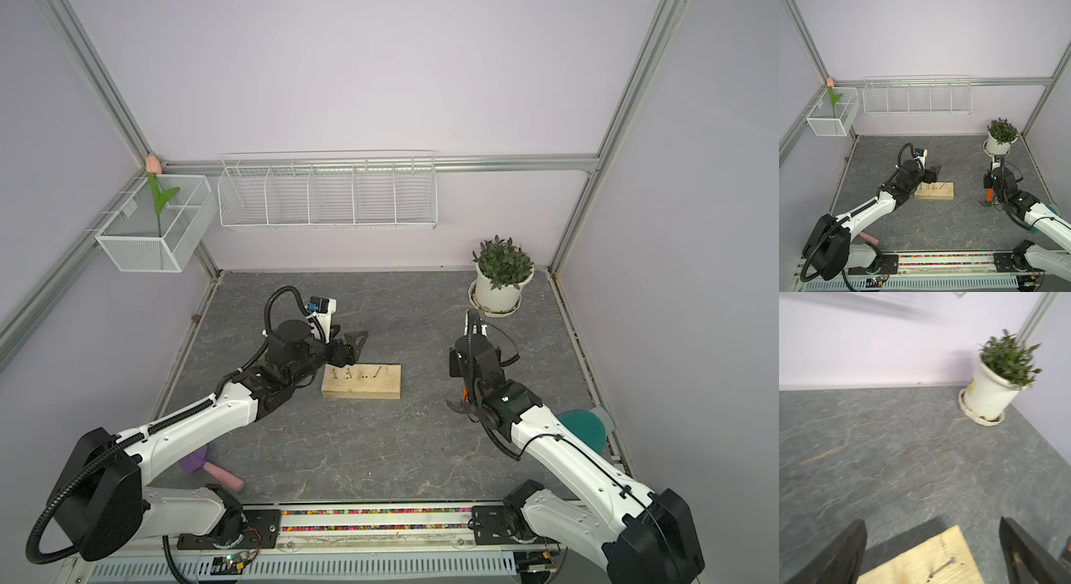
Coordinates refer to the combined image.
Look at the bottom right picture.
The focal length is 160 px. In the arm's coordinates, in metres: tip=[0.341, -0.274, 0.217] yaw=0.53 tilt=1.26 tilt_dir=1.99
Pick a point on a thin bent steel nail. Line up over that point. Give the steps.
Thin bent steel nail: pixel (943, 566)
Spot straight below the gripper: (891, 570)
Offset right in the image ~ 0.069 m
Offset up in the image ~ 0.006 m
Image right, in the arm's axes = (cos(yaw), sin(yaw)) = (cos(0.53), sin(0.53)) = (0.863, 0.506)
Image up, in the arm's axes = (-sin(yaw), cos(yaw)) = (-0.506, 0.863)
Move = offset right * image right + offset up * image up = 0.069 * (0.863, 0.506) + 0.006 * (-0.506, 0.863) = (0.057, 0.040) m
Target = tip + move = (0.341, -0.274) + (0.057, 0.040) = (0.398, -0.234) m
Length of the move = sqrt(0.057**2 + 0.040**2) = 0.070 m
Lined up before moving (within 0.02 m)? 0.070 >= 0.02, so no
